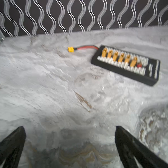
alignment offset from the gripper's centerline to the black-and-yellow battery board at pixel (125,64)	12.9 centimeters to the right; 1.8 centimeters up
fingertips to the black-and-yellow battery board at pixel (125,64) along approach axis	15.0 centimeters
